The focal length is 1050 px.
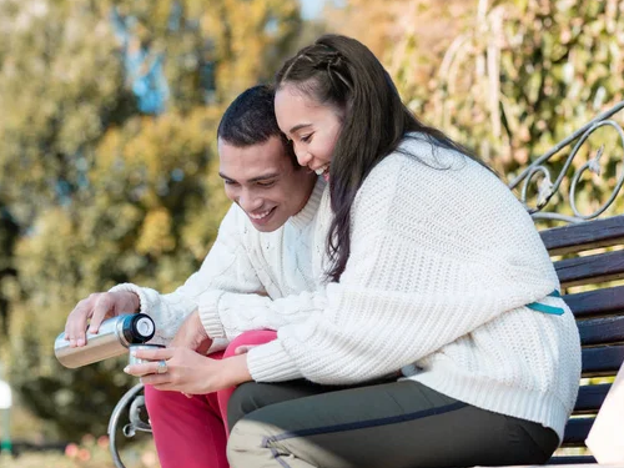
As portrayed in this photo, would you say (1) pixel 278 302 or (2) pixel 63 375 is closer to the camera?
(1) pixel 278 302

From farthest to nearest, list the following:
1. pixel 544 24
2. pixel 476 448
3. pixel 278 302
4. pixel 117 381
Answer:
pixel 117 381
pixel 544 24
pixel 278 302
pixel 476 448

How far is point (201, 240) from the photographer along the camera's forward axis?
447 inches

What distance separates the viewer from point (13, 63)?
41.2 ft

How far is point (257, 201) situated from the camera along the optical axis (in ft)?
7.60

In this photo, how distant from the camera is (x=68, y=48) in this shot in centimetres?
1230

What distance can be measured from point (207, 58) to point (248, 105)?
10609mm

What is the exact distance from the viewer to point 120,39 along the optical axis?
1253cm

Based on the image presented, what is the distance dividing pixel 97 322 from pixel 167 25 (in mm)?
10780

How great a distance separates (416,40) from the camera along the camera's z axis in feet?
15.1

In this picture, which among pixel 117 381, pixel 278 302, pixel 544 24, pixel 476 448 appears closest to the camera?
pixel 476 448

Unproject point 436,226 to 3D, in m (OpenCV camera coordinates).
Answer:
(0.23, -0.01, 1.90)

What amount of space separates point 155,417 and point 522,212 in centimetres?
93

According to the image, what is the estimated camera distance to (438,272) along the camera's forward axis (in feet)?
6.14

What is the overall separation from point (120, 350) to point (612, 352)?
3.66 ft

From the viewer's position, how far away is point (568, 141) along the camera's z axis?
3.10m

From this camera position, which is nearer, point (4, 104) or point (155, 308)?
point (155, 308)

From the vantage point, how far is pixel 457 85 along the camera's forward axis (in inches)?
202

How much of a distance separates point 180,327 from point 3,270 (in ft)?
35.5

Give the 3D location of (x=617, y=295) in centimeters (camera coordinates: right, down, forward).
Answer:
(72, 14, 245)

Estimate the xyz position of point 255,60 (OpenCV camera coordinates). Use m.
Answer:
(-0.66, -2.03, 12.29)

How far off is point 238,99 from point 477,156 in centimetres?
59
